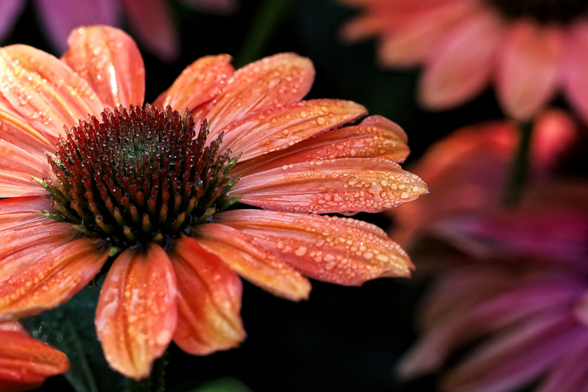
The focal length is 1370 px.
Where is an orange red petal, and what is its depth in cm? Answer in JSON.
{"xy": [330, 186], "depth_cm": 21.9}
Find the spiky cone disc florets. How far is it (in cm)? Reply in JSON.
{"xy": [140, 176], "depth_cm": 22.8}
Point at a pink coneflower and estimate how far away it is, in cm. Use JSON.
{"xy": [141, 194], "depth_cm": 22.5}
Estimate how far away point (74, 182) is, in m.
0.23
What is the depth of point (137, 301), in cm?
20.4
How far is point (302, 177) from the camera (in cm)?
22.3
